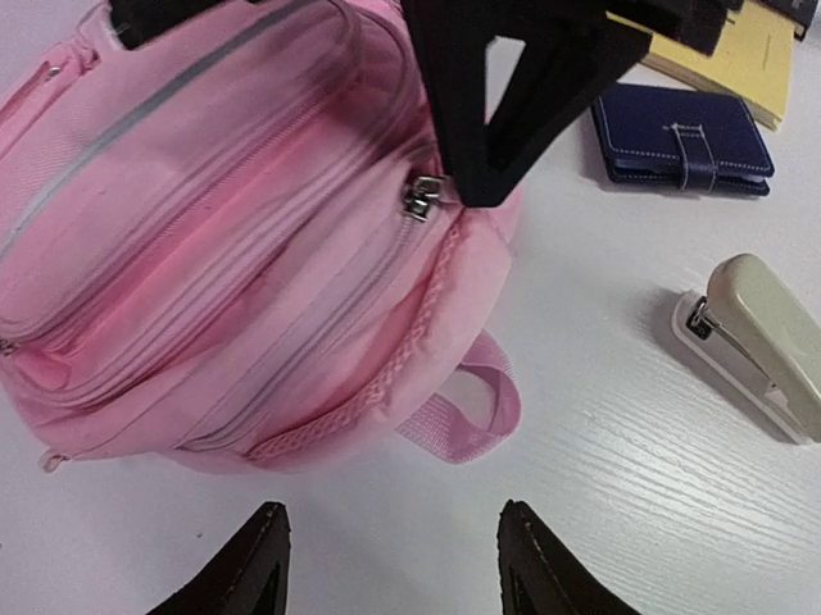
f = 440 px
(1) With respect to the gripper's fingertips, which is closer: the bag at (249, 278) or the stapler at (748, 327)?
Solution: bag
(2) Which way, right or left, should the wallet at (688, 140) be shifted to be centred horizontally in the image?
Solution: left
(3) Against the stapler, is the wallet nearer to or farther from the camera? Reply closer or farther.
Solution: farther
